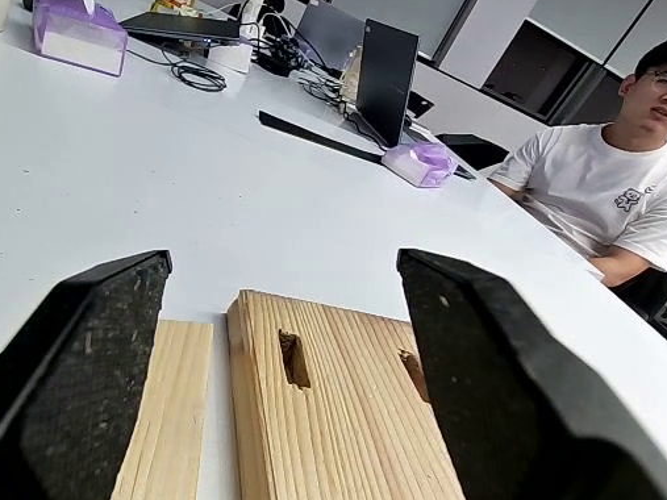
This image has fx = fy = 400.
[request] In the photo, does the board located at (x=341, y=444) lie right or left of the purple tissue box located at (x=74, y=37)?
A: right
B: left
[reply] A
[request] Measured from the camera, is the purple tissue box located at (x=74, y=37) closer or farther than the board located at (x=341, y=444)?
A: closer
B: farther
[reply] B
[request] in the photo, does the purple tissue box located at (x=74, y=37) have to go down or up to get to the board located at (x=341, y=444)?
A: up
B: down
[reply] B
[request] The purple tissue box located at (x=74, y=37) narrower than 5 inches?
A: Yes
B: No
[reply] A
